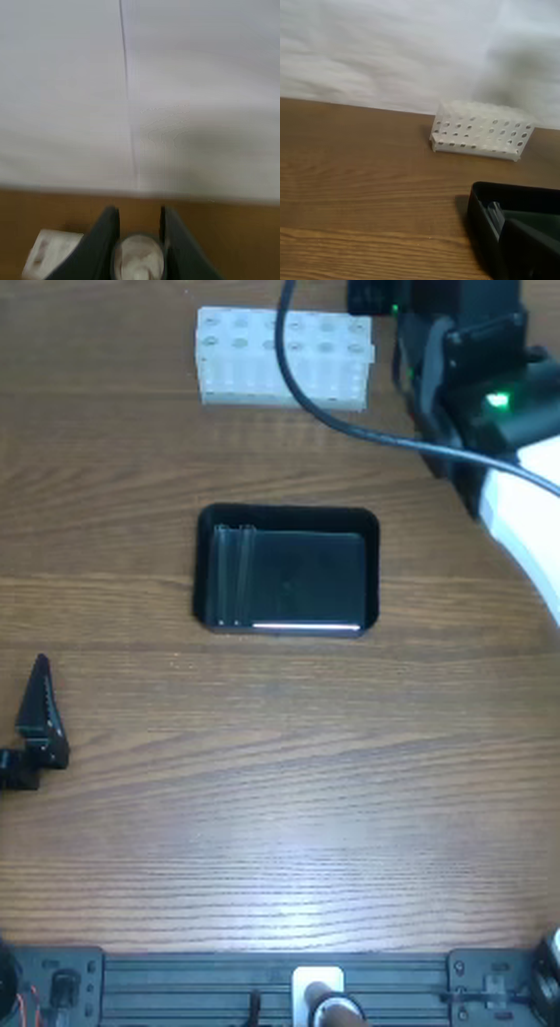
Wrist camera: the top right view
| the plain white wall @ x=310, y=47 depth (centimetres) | 53 |
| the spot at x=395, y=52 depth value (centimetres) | 57 |
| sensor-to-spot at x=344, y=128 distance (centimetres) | 51 |
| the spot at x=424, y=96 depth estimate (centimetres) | 64 |
